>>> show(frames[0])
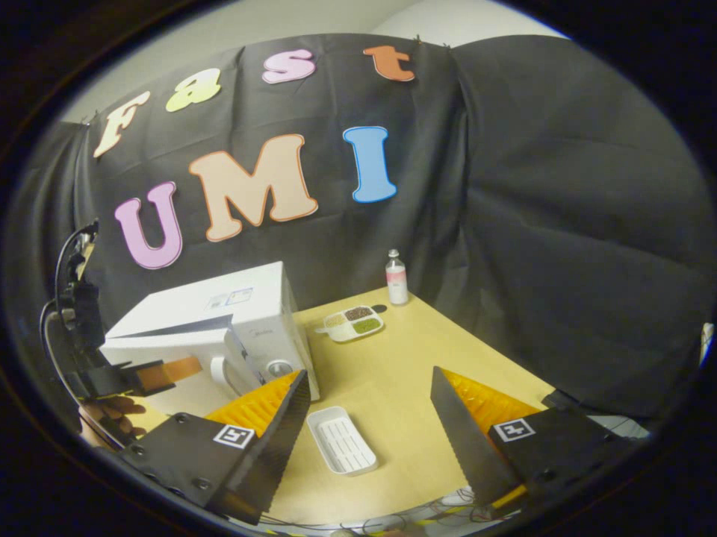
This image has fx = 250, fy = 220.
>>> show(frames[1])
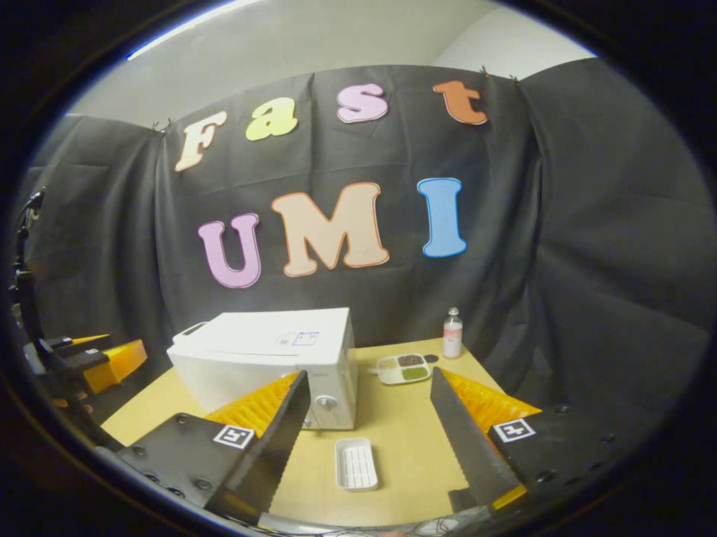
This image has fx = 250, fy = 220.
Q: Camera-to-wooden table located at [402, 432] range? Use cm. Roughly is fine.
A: roughly 39 cm
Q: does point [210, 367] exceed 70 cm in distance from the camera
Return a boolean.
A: false
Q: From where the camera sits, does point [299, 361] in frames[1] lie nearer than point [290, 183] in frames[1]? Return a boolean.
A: true
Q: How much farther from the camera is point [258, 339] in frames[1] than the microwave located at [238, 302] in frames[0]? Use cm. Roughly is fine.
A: 11 cm
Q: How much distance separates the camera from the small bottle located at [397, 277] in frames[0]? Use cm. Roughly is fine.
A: roughly 69 cm
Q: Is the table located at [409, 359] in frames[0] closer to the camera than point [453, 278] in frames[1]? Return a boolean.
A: true
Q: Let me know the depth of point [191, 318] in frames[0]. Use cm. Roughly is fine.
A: roughly 32 cm
